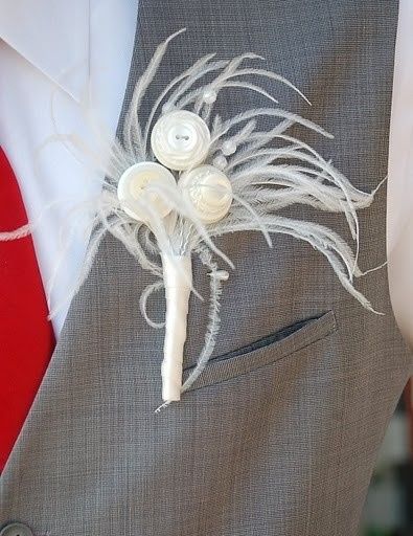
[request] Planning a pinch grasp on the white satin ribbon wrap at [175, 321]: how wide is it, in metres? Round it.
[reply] about 0.01 metres
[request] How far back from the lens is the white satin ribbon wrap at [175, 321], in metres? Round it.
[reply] about 0.75 metres
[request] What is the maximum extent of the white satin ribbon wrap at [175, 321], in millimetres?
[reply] about 79 millimetres
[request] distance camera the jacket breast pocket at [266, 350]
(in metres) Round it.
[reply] about 0.76 metres
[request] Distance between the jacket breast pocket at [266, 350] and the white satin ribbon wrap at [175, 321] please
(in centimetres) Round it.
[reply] about 5 centimetres
